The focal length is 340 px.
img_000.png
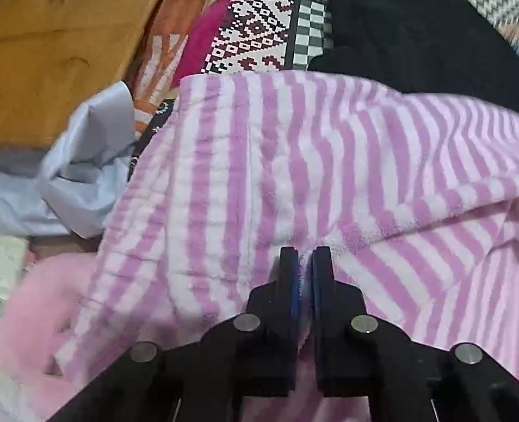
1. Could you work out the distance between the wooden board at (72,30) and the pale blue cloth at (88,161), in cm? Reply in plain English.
approx 20.9 cm
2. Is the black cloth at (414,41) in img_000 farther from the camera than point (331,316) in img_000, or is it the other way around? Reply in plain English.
The more distant is the black cloth at (414,41) in img_000.
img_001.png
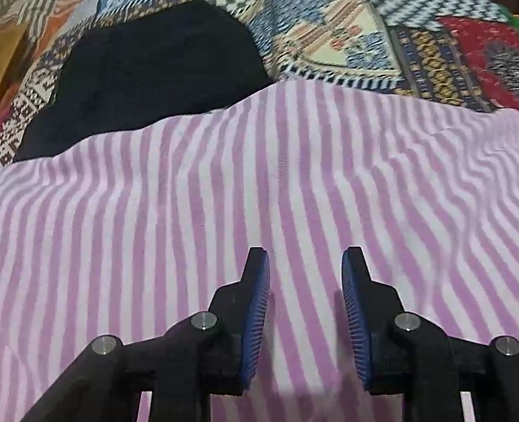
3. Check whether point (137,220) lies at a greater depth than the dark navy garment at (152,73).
No
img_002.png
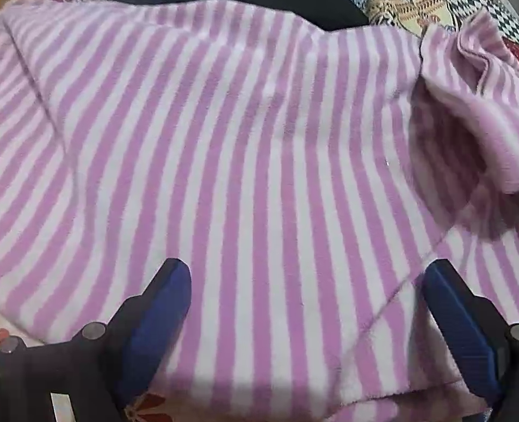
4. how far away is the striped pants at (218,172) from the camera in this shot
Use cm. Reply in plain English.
Maybe 15.7 cm.
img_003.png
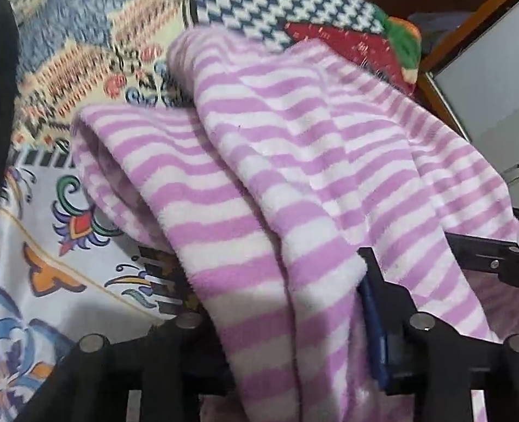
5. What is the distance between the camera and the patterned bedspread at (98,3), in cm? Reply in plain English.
Around 18.7 cm.
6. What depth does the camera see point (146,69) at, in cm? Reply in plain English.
Close to 19.9 cm.
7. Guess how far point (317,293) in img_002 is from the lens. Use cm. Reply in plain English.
Depth: 12.7 cm.
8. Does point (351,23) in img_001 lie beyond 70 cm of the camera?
No
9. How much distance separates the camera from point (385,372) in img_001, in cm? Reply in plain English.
About 6.6 cm from the camera.
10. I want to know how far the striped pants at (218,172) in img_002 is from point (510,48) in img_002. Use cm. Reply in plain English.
45.5 cm or so.
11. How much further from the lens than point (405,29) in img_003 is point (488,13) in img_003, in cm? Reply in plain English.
Estimated 46.5 cm.
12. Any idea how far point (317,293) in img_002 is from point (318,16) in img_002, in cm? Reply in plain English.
Straight line: 24.5 cm.
